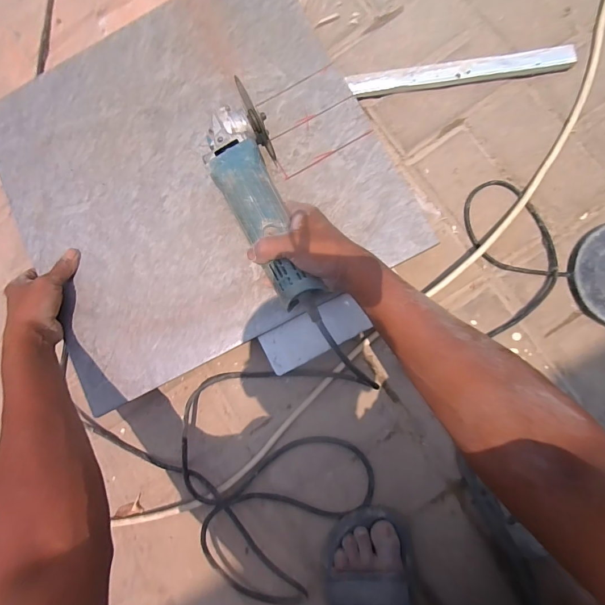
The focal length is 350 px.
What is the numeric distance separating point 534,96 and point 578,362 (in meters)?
0.386

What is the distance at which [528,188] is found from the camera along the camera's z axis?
525mm

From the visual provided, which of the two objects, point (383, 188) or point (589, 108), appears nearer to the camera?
point (383, 188)

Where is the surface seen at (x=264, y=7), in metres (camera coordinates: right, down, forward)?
(-0.054, -0.408, 0.485)

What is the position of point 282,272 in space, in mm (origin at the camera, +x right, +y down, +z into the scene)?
(-23, -32, 381)

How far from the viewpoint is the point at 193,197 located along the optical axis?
472mm

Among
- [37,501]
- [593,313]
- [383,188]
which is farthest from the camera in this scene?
[593,313]

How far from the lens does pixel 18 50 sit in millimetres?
575

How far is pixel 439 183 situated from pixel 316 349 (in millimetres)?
310

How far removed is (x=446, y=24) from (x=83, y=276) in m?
0.657

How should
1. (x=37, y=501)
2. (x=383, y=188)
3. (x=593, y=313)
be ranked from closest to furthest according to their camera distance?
(x=37, y=501) < (x=383, y=188) < (x=593, y=313)

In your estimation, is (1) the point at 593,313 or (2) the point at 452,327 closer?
(2) the point at 452,327

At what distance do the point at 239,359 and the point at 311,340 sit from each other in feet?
0.439

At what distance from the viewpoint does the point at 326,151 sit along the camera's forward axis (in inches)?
18.38

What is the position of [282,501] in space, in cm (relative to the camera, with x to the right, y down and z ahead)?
(-3.1, 28.3, 50.6)

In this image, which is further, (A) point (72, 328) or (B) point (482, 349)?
(A) point (72, 328)

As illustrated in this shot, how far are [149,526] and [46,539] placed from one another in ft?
0.929

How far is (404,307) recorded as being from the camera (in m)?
0.328

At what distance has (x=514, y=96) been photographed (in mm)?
541

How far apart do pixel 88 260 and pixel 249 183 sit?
0.265m

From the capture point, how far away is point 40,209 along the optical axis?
476 mm

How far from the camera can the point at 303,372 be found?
20.72 inches

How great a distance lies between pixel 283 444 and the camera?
51.3 centimetres
